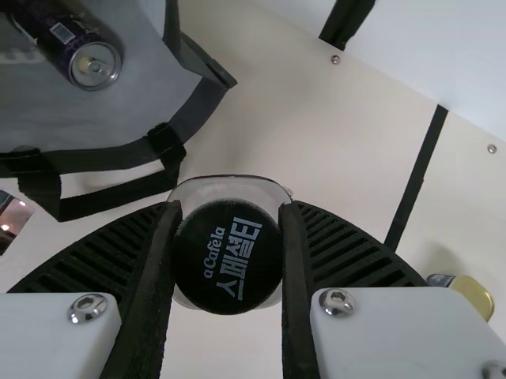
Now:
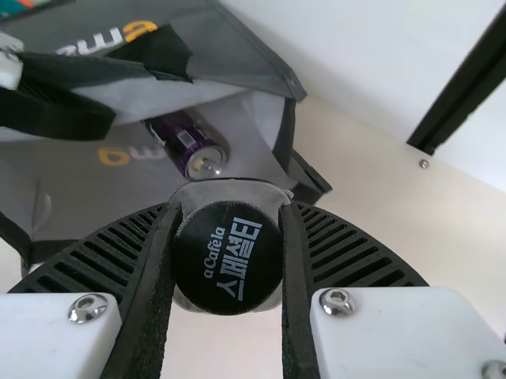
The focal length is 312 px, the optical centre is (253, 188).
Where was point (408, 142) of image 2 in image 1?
[319, 37]
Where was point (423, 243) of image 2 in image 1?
[333, 139]
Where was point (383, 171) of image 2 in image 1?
[296, 69]
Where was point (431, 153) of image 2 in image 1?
[342, 48]
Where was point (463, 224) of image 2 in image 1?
[368, 118]
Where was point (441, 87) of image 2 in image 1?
out of view
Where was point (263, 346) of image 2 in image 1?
hidden
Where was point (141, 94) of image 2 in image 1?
out of view
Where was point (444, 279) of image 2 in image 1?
[350, 170]
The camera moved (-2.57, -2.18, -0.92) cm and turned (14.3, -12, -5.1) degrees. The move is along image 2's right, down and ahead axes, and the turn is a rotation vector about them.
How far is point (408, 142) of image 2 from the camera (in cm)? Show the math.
Match in image 1: (319, 37)
Lens distortion: small
With the camera's turn undone = (319, 37) rotated by (-14.3, 12, 5.1) degrees = (393, 127)
Disparity in x = 393 − 408 = -15 px
Pixels from centre = 393 − 253 = 140 px
Depth = (focal length × move right − pixels from centre × move ahead) ÷ disparity = (312 × (-2.57) − 140 × (-0.92)) ÷ (-15) = (-801.84 − (-128.8)) ÷ (-15) = -673.04 ÷ (-15) = 44.9 cm
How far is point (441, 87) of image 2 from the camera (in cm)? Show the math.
Match in image 1: out of view, so can't triangulate
Depth ≈ 35.2 cm
